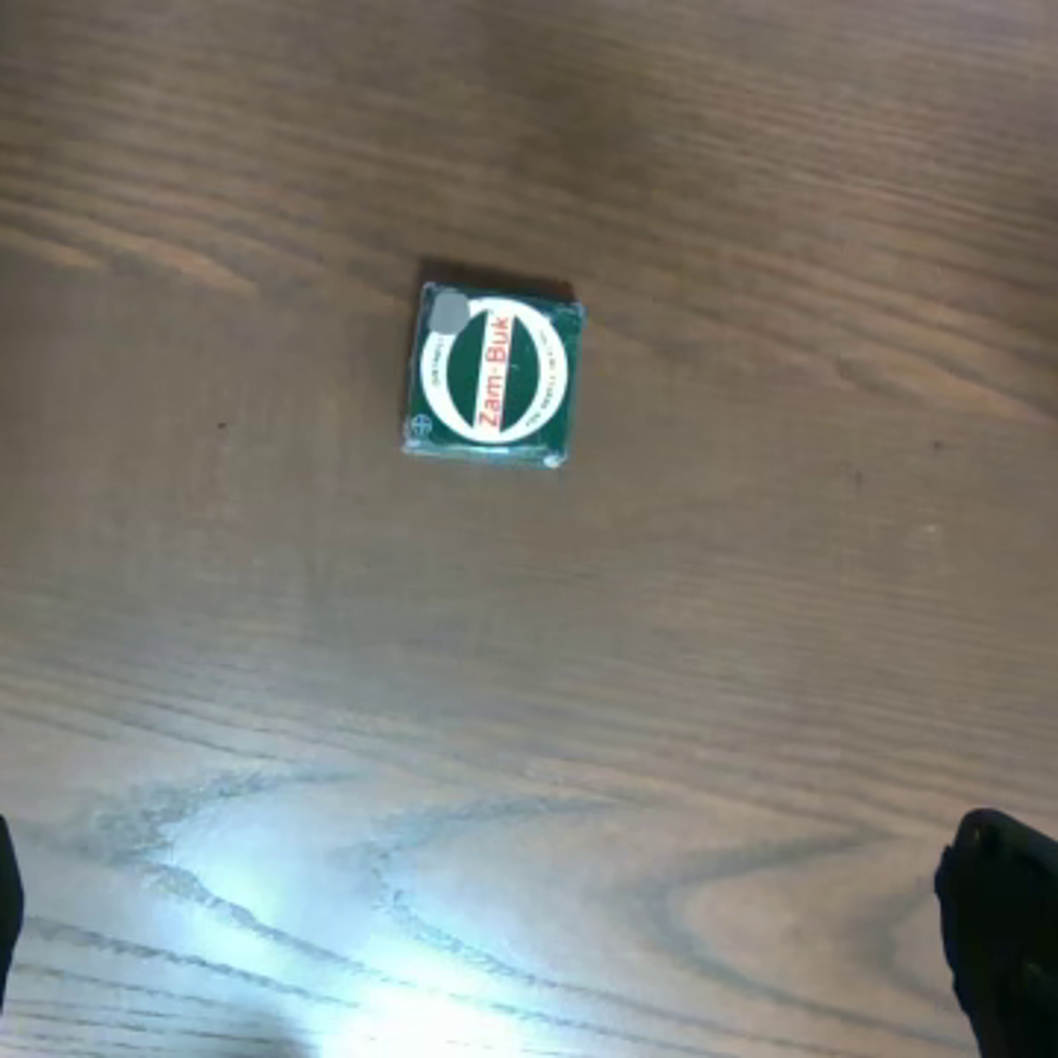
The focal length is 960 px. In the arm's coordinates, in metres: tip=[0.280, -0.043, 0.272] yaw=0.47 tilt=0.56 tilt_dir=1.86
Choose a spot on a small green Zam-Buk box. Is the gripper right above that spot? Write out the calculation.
Small green Zam-Buk box: pixel (492, 377)
Going straight down, the gripper lands at: (388, 684)
Offset right in the image ≈ 0.037 m
Offset up in the image ≈ 0.117 m
Image right, in the arm's axes = (cos(yaw), sin(yaw)) = (cos(0.47), sin(0.47)) = (0.892, 0.453)
Image up, in the arm's axes = (-sin(yaw), cos(yaw)) = (-0.453, 0.892)
Move = offset right × image right + offset up × image up = 0.037 × (0.892, 0.453) + 0.117 × (-0.453, 0.892) = (-0.020, 0.121) m
New position = tip + move = (0.280, -0.043) + (-0.020, 0.121) = (0.260, 0.078) m
Length of the move = √((-0.020)² + 0.121²) = 0.123 m
Lined up (within 0.02 m)? 0.123 ≥ 0.02, so no
